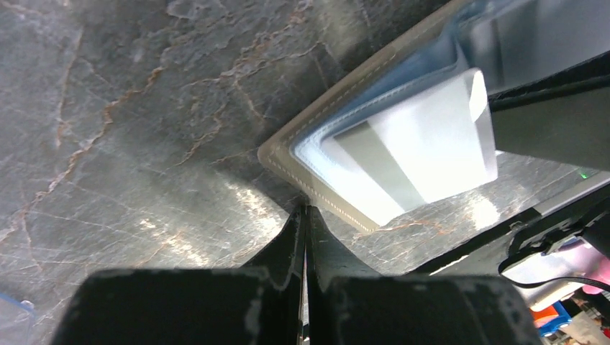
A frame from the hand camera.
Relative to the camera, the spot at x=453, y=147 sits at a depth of 12.1 centimetres.
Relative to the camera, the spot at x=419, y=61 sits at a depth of 9.9 centimetres.
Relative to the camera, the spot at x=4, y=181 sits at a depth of 9.0 centimetres.
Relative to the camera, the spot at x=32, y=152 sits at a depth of 8.8 centimetres.
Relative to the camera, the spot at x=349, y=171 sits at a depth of 12.6 centimetres.
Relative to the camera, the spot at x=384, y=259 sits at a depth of 22.8 centimetres.
